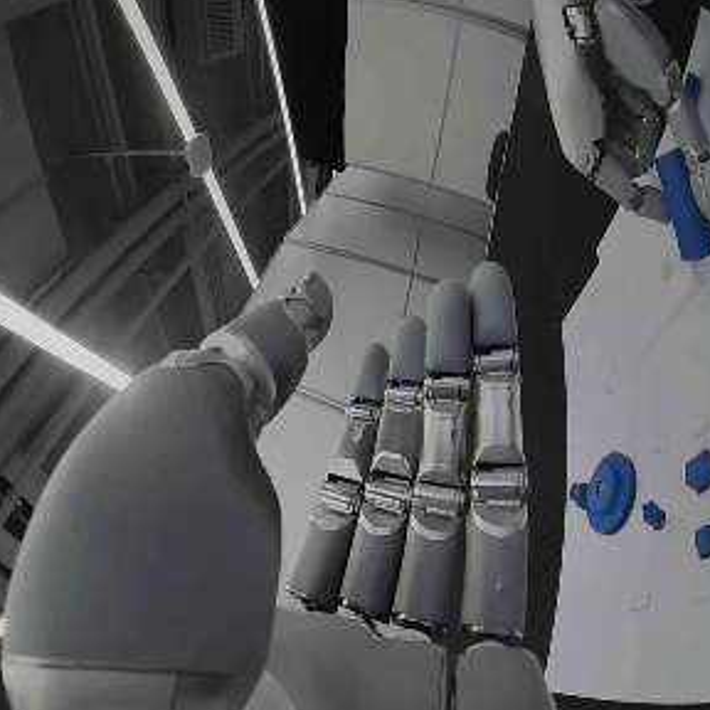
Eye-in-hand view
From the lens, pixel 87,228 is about 190.5cm away.
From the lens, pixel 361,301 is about 211.8cm away.
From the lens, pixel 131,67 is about 198.0cm away.
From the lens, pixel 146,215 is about 193.4cm away.
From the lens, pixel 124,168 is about 205.0cm away.
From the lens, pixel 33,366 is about 127.9cm away.
